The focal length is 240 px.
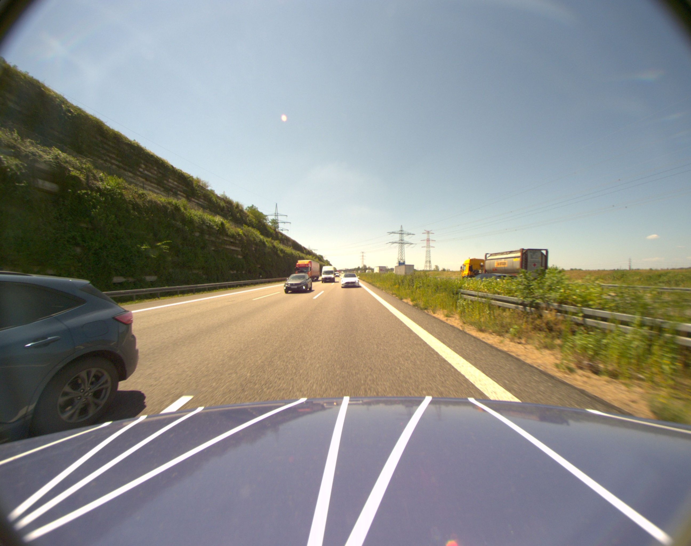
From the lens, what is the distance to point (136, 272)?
18.4 metres

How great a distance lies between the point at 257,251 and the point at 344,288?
89.7 ft

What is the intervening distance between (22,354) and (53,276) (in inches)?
741

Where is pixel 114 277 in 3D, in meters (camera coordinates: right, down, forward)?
(-16.12, 0.15, 16.82)

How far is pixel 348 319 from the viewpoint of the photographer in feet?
28.2

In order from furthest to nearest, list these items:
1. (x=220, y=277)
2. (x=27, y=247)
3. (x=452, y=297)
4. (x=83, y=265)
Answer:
(x=220, y=277)
(x=83, y=265)
(x=27, y=247)
(x=452, y=297)

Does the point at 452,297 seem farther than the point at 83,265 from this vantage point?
No

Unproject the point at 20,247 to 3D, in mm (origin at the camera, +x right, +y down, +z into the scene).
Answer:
(-16240, -1381, 12058)

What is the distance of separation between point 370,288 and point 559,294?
58.6ft

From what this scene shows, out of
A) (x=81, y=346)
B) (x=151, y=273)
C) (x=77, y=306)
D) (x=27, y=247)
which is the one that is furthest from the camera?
(x=151, y=273)

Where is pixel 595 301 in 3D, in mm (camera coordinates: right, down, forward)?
(4667, 491, 4554)

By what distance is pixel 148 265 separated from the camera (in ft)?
65.0

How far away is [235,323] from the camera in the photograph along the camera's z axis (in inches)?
332

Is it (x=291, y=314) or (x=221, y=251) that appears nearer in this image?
(x=291, y=314)

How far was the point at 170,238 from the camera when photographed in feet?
74.8

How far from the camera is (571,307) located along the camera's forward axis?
5015 millimetres

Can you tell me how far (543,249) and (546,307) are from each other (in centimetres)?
2117

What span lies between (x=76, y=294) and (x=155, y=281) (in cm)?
2272

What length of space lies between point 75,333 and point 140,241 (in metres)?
22.2

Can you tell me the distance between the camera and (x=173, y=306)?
534 inches

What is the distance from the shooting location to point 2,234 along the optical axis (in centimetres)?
1155

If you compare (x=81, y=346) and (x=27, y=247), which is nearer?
(x=81, y=346)

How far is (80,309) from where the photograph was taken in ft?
8.62
